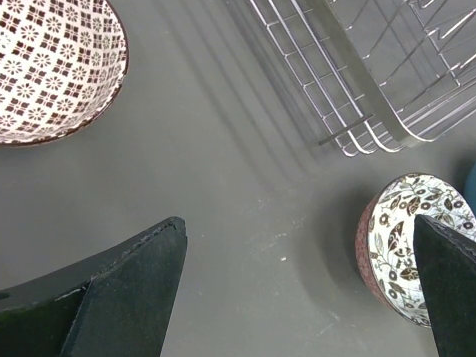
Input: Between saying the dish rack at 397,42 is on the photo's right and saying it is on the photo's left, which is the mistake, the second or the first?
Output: the second
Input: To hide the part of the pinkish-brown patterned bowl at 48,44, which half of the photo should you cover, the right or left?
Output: left
